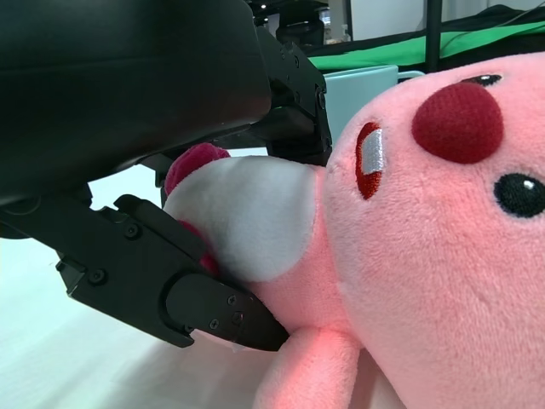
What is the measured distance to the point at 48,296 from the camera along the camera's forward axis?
21.6 cm

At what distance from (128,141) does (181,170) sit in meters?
0.07

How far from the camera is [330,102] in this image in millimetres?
283

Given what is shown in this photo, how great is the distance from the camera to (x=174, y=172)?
13.0 centimetres

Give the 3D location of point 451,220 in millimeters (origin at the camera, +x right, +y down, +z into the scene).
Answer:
(37, 3, 71)

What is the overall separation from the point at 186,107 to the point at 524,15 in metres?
0.97

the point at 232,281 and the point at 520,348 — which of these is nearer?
the point at 520,348

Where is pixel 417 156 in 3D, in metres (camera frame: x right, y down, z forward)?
(0.033, -0.011, 0.078)

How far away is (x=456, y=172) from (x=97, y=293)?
8.4 centimetres

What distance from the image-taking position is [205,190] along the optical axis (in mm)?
113

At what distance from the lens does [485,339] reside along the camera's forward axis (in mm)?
65

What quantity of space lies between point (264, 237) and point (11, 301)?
21.4 centimetres

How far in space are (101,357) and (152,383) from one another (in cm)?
3.6

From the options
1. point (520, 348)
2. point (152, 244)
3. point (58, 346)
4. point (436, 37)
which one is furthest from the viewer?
point (436, 37)

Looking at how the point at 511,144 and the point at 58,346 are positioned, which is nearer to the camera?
the point at 511,144

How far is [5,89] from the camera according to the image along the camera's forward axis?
0.05 meters

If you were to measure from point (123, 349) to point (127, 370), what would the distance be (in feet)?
0.05

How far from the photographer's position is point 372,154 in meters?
0.09

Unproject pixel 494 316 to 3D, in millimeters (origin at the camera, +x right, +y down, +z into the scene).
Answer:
(42, 21, 64)

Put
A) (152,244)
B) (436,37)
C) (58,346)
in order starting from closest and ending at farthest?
(152,244)
(58,346)
(436,37)

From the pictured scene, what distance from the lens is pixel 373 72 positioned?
27.0 centimetres

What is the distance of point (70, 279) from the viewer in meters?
0.07

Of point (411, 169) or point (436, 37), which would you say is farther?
point (436, 37)
